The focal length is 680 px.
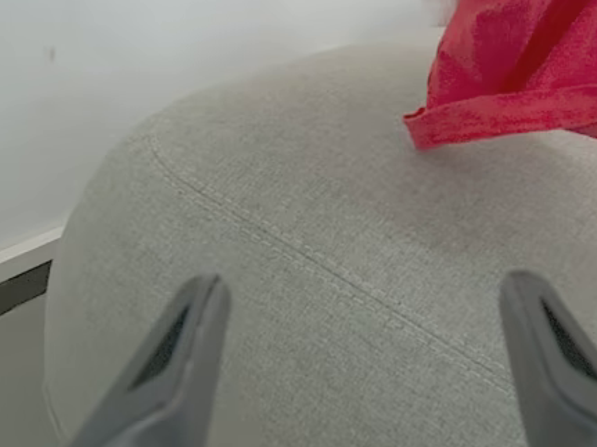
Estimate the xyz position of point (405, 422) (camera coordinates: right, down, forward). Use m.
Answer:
(0.047, 0.087, 0.291)

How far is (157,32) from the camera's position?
68.0 centimetres

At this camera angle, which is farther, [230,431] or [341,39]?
[341,39]

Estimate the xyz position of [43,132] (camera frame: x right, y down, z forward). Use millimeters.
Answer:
(-226, -82, 625)

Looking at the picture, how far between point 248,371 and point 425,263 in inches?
3.91

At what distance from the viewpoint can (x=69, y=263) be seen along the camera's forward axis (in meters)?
0.398

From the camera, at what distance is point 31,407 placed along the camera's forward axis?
607 millimetres

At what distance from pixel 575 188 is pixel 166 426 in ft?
1.106

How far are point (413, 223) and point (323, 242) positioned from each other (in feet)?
0.151

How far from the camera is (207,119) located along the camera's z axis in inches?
15.54

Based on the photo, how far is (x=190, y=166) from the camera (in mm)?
366

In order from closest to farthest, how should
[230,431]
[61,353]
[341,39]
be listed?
[230,431]
[61,353]
[341,39]

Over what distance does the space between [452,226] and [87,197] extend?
207mm

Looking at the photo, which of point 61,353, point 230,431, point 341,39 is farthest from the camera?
point 341,39

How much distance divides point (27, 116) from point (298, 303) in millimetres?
390

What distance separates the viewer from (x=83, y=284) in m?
0.388

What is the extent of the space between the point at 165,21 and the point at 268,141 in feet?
1.187

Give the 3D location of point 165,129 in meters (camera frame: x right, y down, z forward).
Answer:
(-0.074, -0.054, 0.393)

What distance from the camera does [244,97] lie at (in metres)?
0.412

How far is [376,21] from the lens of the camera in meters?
1.036

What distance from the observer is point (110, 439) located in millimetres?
76
